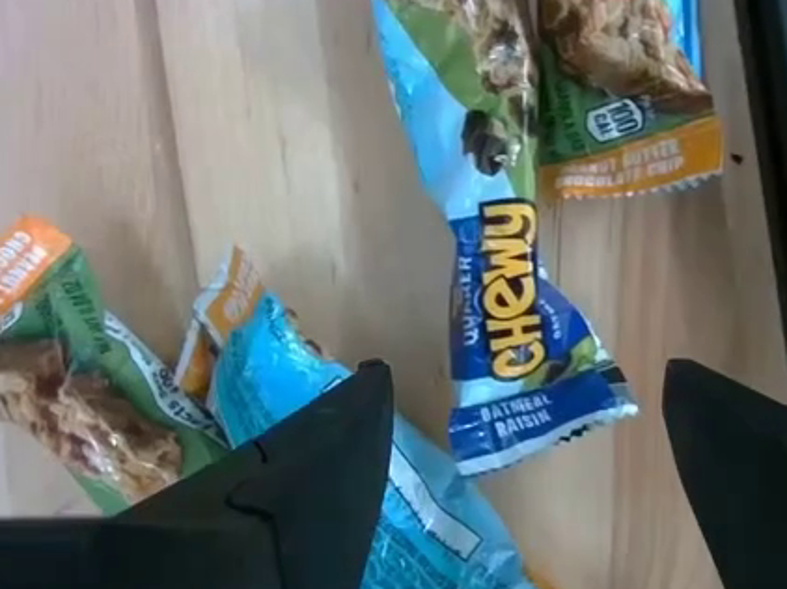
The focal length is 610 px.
Left/right offset of the wrapper located at x=17, y=345 with respect to the end effector?
A) left by 10.4 cm
B) right by 10.4 cm

A

How much further along its pointing direction must the tool tip go to reach the level of the wrapper located at x=17, y=345?
A) 4.4 cm
B) 2.3 cm
C) 1.2 cm

C

What's the depth of the blue Quaker Chewy bar located at x=539, y=383 in this frame?
A) 11.8 cm
B) 6.1 cm

A

